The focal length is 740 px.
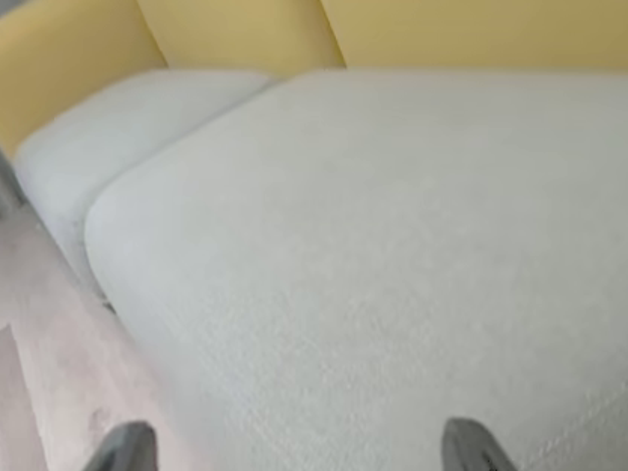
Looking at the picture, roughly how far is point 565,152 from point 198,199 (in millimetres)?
494

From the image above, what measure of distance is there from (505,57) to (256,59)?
2.801 feet

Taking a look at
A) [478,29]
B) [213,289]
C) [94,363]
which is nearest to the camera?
[213,289]

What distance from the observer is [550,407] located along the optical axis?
0.433 metres

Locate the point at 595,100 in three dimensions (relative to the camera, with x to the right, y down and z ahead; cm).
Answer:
(27.4, -12.9, 76.2)

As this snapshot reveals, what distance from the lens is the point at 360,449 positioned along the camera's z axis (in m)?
0.461

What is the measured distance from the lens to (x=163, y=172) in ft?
3.872

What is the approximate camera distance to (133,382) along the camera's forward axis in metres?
1.408

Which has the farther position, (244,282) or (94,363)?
(94,363)

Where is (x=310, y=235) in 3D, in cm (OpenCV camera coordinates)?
(-0.3, 0.2, 72.5)

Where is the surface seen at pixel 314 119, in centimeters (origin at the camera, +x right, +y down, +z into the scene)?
(0.0, -15.5, 106.9)

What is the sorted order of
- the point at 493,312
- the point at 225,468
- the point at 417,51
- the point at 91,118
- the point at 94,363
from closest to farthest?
the point at 493,312, the point at 225,468, the point at 417,51, the point at 94,363, the point at 91,118

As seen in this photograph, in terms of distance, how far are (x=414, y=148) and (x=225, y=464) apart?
0.383 metres

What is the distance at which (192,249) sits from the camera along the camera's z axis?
2.845ft

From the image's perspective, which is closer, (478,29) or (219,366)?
(219,366)

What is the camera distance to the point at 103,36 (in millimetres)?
2451

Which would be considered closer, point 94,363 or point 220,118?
point 220,118

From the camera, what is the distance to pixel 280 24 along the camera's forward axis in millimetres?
1594

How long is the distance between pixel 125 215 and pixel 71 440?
18.84 inches

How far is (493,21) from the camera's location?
41.28 inches

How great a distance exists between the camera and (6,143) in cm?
246.7

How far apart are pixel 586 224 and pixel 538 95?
0.315 metres

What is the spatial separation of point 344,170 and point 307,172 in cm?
5.9
